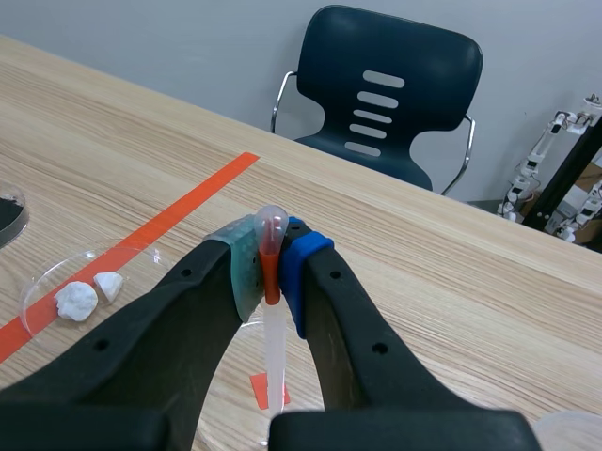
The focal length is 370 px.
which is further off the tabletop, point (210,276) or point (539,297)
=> Point (210,276)
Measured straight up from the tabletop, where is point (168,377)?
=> 13.8cm
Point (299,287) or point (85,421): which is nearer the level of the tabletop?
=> Point (299,287)
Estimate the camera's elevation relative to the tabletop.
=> 21.3cm
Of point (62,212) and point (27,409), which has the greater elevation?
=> Point (27,409)
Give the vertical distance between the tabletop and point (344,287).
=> 15.3cm
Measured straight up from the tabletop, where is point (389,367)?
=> 16.0cm
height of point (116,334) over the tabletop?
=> 15.2cm
